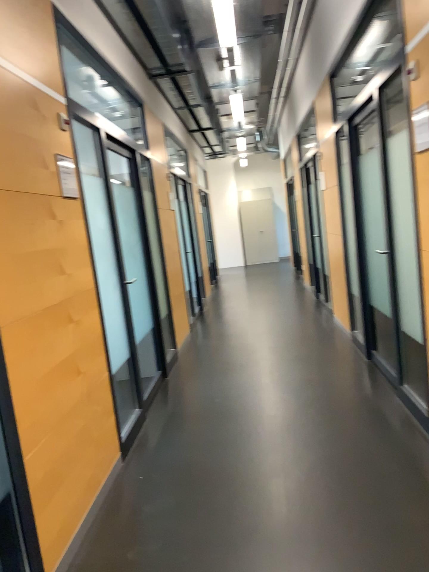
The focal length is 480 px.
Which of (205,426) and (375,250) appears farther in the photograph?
(375,250)

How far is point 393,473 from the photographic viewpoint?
2.39m

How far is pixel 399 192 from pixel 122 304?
195 cm

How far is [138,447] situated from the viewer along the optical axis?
9.93 ft

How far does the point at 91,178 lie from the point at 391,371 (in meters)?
2.44

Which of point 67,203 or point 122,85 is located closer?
point 67,203

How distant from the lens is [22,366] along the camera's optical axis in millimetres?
1815

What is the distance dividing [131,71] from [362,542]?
3.92 metres

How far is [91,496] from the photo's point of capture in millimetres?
2348

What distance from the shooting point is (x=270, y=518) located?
2148 millimetres

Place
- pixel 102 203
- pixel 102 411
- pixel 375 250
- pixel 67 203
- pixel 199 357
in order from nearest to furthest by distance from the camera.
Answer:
pixel 67 203, pixel 102 411, pixel 102 203, pixel 375 250, pixel 199 357

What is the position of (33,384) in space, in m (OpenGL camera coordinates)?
(-0.72, -0.40, -1.89)

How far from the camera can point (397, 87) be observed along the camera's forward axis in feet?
9.27

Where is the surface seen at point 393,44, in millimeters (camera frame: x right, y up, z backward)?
(1023, 1378, -2740)

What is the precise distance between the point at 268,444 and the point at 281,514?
67 centimetres

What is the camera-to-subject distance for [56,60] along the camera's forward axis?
8.23ft

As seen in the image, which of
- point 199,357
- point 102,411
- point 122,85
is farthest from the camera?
point 199,357

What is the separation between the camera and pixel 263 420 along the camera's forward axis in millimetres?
3193

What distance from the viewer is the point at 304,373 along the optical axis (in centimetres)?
403

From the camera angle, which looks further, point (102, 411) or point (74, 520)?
point (102, 411)

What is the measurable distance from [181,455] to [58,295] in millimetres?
1267

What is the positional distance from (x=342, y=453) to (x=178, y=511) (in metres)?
0.96

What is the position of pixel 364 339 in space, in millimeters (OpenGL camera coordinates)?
(1314, -488, -4207)
